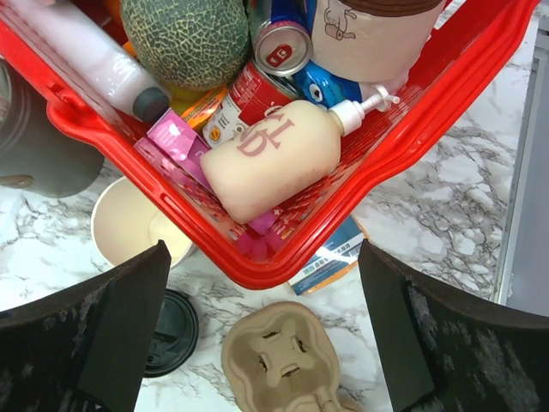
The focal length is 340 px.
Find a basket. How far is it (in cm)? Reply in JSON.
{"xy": [466, 72], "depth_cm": 18.8}
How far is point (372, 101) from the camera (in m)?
0.319
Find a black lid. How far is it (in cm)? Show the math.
Location: (176, 332)
Edges: (165, 373), (186, 296)
Apparent span = √((186 − 165)² + (373 − 296)²) = 80 px
True span ≈ 8.2 cm
Depth = focal length × true span / apparent span = 340 × 8.2 / 80 = 34.8 cm
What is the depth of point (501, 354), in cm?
5.6
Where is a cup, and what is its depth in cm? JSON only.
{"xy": [129, 225], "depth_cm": 33.6}
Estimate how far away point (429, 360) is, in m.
0.082
